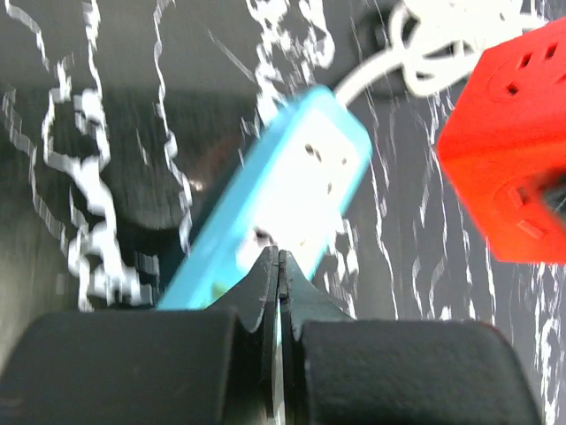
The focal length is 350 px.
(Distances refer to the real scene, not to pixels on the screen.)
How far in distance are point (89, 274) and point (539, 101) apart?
16.8cm

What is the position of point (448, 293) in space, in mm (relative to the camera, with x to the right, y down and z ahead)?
(141, 66, 293)

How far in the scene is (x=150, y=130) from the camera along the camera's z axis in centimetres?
15.6

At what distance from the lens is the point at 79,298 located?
143 millimetres

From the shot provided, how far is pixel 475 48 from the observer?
0.270 metres

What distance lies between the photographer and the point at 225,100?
0.175 m

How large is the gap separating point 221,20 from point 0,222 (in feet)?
0.437

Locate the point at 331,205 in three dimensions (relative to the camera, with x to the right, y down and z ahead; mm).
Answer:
(24, -5, 179)

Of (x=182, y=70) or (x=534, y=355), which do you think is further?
(x=182, y=70)

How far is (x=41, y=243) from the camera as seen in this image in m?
0.135

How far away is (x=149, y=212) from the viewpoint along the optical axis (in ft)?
0.517

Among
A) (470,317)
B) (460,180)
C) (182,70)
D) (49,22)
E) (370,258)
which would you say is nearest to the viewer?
(460,180)

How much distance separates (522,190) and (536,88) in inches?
1.09

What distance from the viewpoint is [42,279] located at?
0.136m

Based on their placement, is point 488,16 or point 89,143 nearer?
point 89,143

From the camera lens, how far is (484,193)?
106 mm

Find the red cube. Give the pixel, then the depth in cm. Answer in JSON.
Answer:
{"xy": [508, 142], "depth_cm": 9.0}

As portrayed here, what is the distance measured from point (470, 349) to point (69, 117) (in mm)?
159
